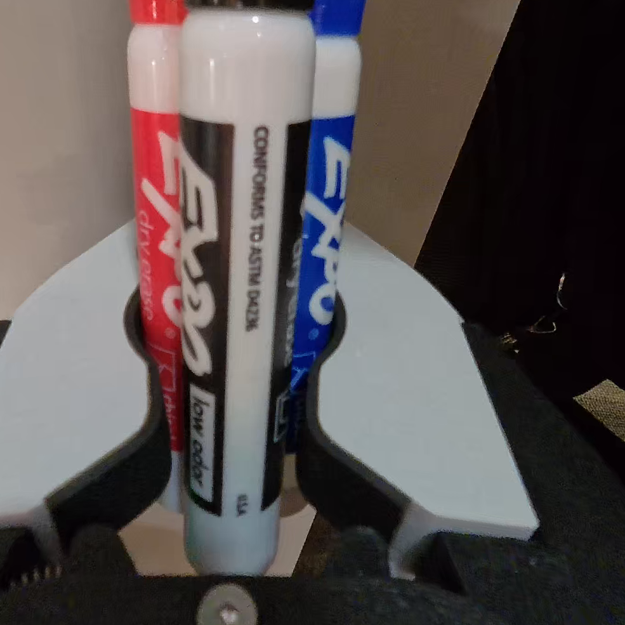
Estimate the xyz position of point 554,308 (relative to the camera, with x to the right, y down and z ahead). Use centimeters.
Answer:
(13.3, -0.4, 31.5)

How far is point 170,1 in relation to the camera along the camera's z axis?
64 millimetres

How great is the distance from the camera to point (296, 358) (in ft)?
0.300

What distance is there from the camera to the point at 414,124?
0.177 metres

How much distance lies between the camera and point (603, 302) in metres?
0.282

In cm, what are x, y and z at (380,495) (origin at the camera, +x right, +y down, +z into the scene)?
(0.8, 2.3, 7.0)

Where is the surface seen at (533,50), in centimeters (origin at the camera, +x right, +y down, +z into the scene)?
(10.2, -12.5, 25.0)

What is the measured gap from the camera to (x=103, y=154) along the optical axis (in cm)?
14.7

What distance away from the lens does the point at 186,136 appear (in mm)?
60

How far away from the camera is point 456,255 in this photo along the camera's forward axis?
29.0 centimetres

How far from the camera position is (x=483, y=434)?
80 millimetres

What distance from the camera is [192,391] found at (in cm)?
8.0
